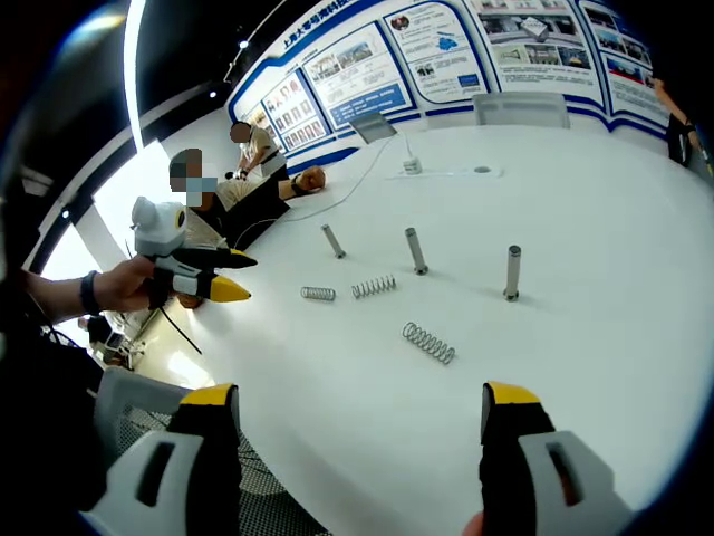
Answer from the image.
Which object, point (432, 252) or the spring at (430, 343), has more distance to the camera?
Point (432, 252)
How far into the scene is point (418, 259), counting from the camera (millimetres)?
~257 millimetres
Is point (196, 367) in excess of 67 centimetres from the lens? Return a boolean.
True
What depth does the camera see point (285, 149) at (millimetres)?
~3274 millimetres
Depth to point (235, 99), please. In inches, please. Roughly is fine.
~116 inches
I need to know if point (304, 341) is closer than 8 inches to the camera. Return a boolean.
False
